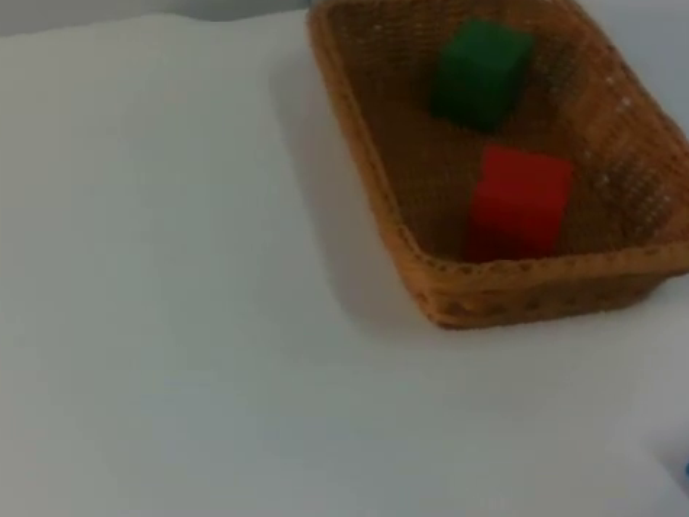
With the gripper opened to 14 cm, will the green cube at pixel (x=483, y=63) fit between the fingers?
Yes.
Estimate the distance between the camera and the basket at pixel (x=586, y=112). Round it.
60 cm.
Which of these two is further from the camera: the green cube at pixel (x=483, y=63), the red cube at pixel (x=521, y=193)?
The green cube.
